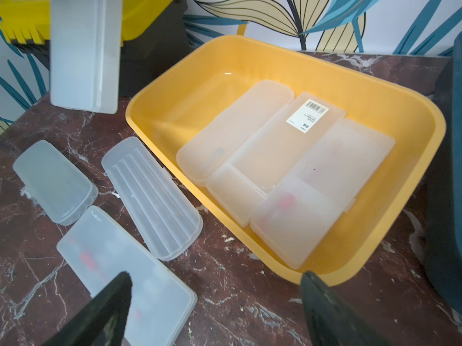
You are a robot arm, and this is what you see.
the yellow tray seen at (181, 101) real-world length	0.361 metres
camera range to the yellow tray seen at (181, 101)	0.376 metres
